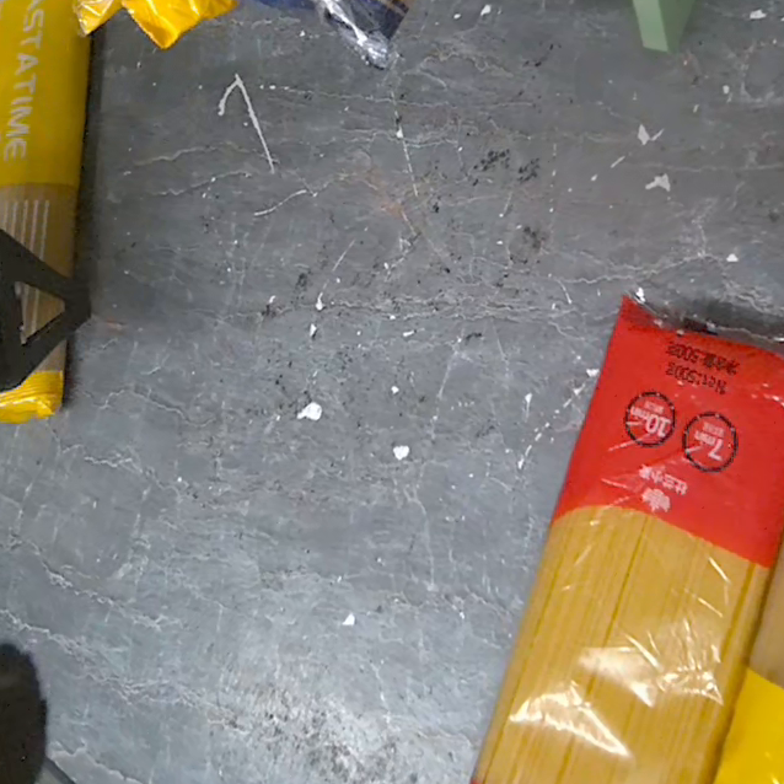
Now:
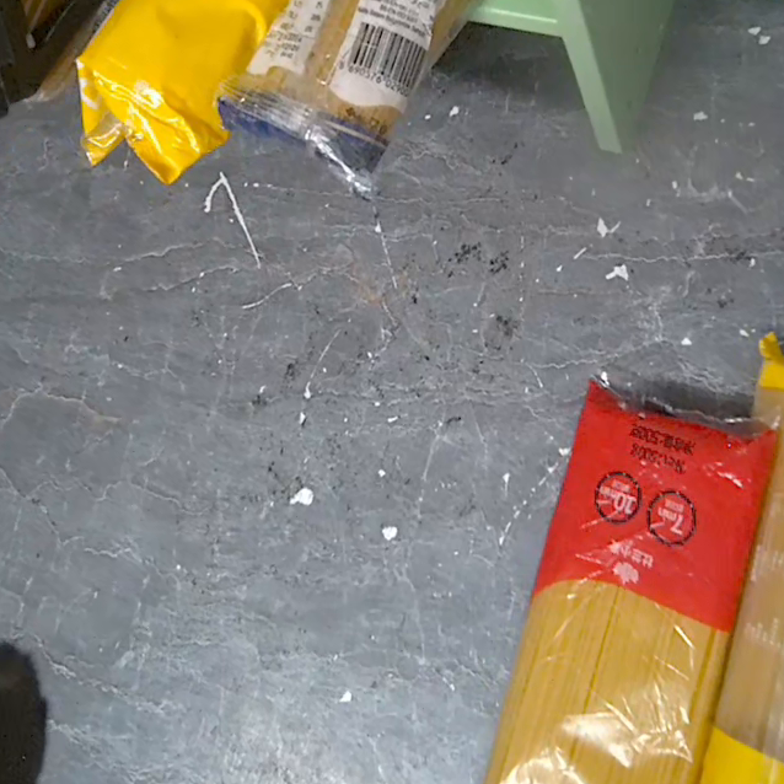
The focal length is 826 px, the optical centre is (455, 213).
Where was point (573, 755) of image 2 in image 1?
[590, 690]
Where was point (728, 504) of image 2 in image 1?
[774, 429]
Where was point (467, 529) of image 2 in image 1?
[484, 450]
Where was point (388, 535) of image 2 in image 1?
[400, 454]
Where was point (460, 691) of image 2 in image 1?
[470, 619]
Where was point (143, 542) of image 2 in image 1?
[144, 452]
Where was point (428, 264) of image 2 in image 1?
[452, 172]
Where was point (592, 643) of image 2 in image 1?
[616, 573]
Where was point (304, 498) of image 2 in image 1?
[312, 413]
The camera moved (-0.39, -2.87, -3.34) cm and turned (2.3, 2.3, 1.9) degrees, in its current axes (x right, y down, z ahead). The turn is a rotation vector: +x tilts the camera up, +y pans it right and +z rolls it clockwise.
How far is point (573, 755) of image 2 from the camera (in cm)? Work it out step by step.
Match in image 1: (590, 690)
Lens distortion: small, but non-square pixels can throw off triangulation
Estimated depth: about 33.3 cm
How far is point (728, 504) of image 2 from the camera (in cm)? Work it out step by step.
Match in image 1: (774, 429)
Lens distortion: small, but non-square pixels can throw off triangulation
Estimated depth: about 34.3 cm
